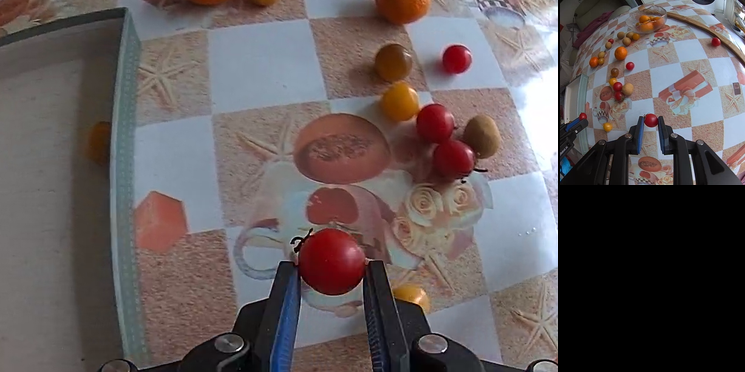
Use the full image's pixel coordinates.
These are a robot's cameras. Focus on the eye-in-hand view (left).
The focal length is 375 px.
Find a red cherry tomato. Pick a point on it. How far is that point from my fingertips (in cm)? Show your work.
Where the fingertips would meet: at (331, 273), depth ≈ 13.1 cm
Red cherry tomato: at (331, 261), depth ≈ 11.3 cm
Forward = object depth - fingertip depth = 11.3 - 13.1 = -1.8 cm
Right of the fingertips ≈ 0.0 cm
Down from the fingertips ≈ -0.9 cm
Total distance = sqrt(forward^2 + right^2 + down^2) = sqrt((-1.8)^2 + 0.0^2 + (-0.9)^2) = 2.0 cm
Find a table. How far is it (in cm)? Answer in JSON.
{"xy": [267, 64], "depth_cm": 21.2}
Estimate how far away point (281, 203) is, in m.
0.186
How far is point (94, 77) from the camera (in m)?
0.188
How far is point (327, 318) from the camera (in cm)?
17.1
